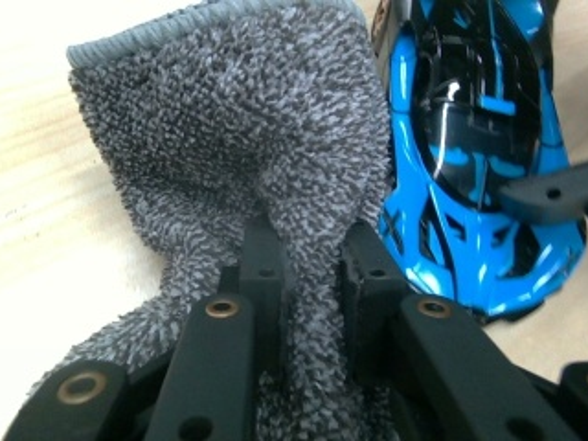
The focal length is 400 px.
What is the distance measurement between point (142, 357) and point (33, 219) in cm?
7.2

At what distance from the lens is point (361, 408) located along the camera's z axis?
7.3cm

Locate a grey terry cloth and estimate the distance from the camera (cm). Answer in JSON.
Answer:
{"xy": [245, 138], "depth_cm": 7.9}

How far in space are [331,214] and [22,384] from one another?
0.314 ft

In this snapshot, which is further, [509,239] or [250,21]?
[509,239]

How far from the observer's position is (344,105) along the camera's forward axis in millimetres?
77

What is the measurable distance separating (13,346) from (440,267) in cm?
12.3

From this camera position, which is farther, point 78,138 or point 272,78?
point 78,138

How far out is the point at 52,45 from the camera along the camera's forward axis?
145mm

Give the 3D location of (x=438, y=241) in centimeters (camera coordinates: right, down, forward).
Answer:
(4.3, 0.6, 12.2)

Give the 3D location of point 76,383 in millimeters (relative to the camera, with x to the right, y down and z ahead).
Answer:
(-31, 23, 54)

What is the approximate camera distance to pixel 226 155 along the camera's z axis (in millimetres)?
84

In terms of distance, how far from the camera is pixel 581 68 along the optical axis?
19.9 cm

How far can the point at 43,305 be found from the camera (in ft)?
0.36

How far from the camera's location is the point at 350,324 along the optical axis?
0.243 ft

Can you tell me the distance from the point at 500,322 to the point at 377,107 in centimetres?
9.5

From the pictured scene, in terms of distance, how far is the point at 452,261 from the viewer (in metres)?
0.12
